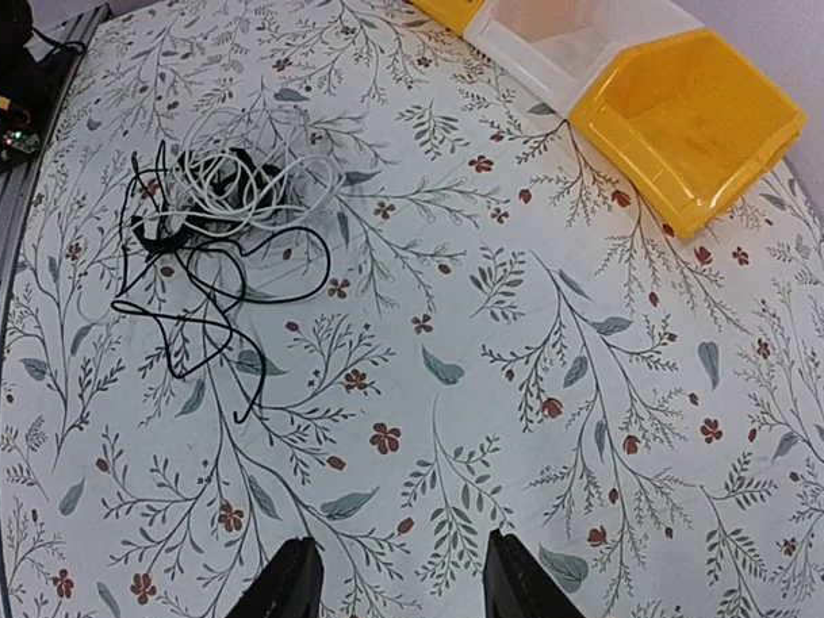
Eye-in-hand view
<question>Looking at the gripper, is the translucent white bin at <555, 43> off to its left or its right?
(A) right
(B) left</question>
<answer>A</answer>
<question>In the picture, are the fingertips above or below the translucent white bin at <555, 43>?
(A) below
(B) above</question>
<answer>A</answer>
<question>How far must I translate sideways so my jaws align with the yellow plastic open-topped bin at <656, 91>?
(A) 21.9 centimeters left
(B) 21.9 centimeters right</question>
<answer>B</answer>
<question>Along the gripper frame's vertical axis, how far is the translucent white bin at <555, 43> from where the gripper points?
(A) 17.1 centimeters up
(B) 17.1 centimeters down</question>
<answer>A</answer>
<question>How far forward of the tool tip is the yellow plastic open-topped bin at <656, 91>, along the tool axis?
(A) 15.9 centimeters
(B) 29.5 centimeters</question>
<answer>B</answer>
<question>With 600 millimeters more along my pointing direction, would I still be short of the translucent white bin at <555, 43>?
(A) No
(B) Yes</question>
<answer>A</answer>
